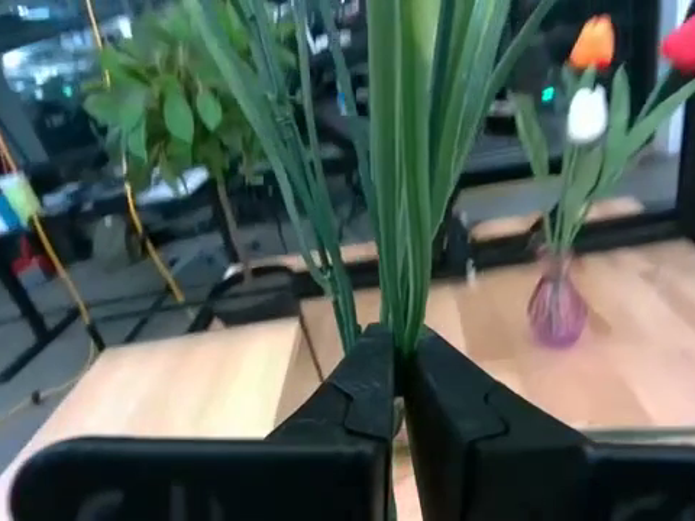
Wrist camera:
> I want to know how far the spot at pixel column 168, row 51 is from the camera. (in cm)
40.7 centimetres
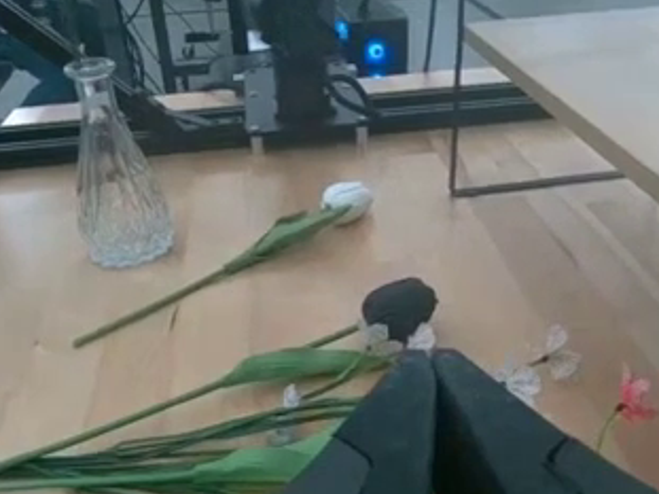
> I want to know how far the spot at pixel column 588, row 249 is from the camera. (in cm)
51.3 centimetres
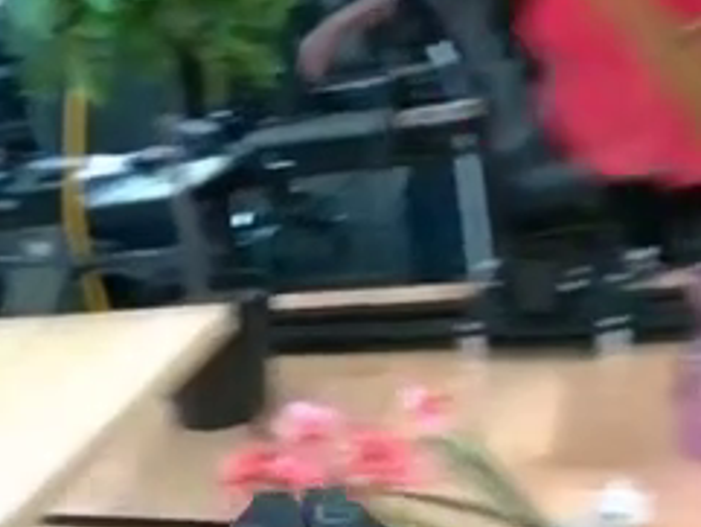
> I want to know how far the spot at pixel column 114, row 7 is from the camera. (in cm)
54.8 centimetres
